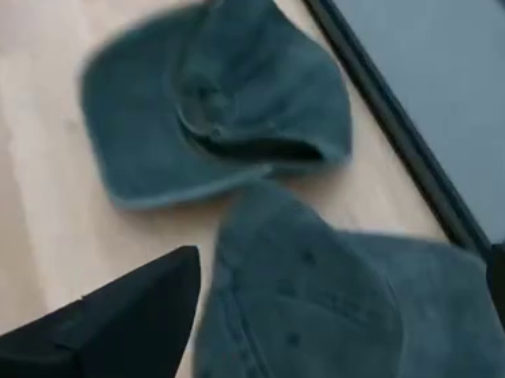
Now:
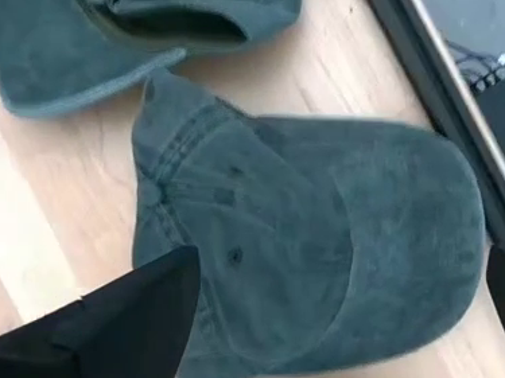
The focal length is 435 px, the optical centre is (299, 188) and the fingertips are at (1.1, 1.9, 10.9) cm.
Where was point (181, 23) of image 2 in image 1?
[266, 151]
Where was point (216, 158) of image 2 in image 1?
[293, 244]
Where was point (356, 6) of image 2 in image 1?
[392, 165]
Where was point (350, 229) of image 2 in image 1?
[400, 313]
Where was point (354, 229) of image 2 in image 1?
[404, 313]
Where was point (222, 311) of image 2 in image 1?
out of view
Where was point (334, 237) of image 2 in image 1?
[388, 318]
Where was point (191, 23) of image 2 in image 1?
[275, 151]
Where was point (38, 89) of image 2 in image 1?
[138, 188]
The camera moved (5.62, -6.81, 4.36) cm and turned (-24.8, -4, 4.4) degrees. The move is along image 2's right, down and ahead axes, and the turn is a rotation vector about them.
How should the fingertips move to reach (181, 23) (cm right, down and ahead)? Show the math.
In image 1: (266, 151)
Lens distortion: small
Corrected for the turn = (266, 151) rotated by (24.8, 4, -4.4) degrees = (283, -57)
Disparity in x = 283 − 181 = 102 px
Pixels from centre = 283 − 299 = -16 px
Depth = (focal length × move right − pixels from centre × move ahead) / disparity = (435 × 5.62 − (-16) × 4.36) / 102 = (2444.7 − (-69.76)) / 102 = 2514.46 / 102 = 24.7 cm
Right of the camera = (x − centre x) × depth / focal length = (181 − 299) × 24.7 / 435 = -6.7 cm
Down from the camera = (y − centre y) × depth / focal length = (23 − 188) × 24.7 / 435 = -9.4 cm
Offset = (right, down, depth) − fingertips = (-6.7, -9.4, 24.7) − (1.1, 1.9, 10.9) = (-7.8, -11.3, 13.8) cm
Is that point where the fingertips would close? no
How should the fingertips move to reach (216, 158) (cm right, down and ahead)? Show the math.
In image 1: (293, 244)
Lens distortion: small
Corrected for the turn = (293, 244) rotated by (24.8, 4, -4.4) degrees = (321, 50)
Disparity in y = 50 − 158 = -108 px
Pixels from centre = 50 − 188 = -138 px
Depth = (focal length × move down − pixels from centre × move ahead) / disparity = (435 × (-6.81) − (-138) × 4.36) / (-108) = (-2962.35 − (-601.68)) / (-108) = -2360.67 / (-108) = 21.9 cm
Right of the camera = (x − centre x) × depth / focal length = (216 − 299) × 21.9 / 435 = -4.2 cm
Down from the camera = (y − centre y) × depth / focal length = (158 − 188) × 21.9 / 435 = -1.5 cm
Offset = (right, down, depth) − fingertips = (-4.2, -1.5, 21.9) − (1.1, 1.9, 10.9) = (-5.3, -3.4, 11.0) cm
Is that point where the fingertips would close? no
